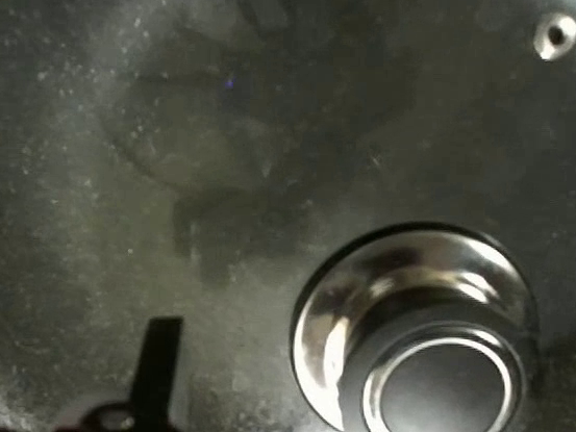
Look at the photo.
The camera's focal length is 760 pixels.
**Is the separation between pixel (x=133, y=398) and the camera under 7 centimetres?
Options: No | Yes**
No

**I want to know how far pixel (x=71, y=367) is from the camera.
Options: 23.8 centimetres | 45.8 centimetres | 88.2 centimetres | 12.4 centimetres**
23.8 centimetres

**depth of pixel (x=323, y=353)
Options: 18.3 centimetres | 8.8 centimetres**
18.3 centimetres

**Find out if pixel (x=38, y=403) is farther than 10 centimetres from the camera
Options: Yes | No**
Yes

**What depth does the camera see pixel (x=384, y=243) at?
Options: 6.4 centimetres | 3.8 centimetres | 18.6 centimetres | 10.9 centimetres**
18.6 centimetres

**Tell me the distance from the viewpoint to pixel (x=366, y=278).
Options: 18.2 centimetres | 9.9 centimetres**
18.2 centimetres

